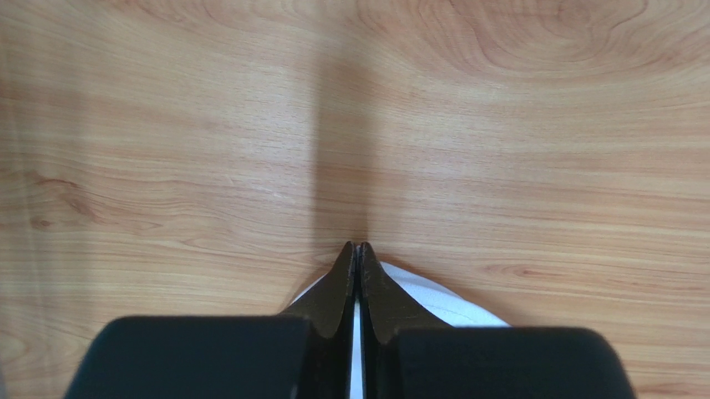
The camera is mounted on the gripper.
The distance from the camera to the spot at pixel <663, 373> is one hundred ninety-four millimetres.
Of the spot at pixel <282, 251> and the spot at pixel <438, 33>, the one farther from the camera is the spot at pixel <282, 251>.
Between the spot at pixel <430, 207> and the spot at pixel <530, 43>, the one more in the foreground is the spot at pixel <530, 43>.
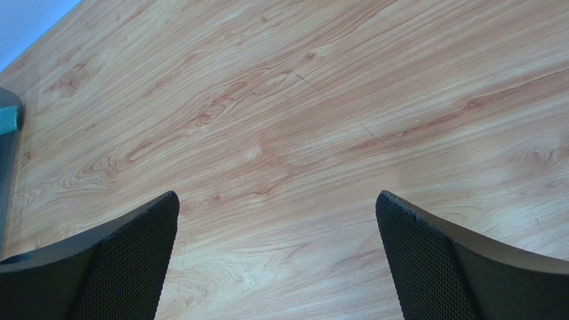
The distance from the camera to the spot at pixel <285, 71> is three hundred fifty-three millimetres.
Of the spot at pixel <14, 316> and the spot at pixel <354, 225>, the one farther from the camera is the spot at pixel <354, 225>.
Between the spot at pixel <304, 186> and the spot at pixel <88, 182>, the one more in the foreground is the spot at pixel <304, 186>.
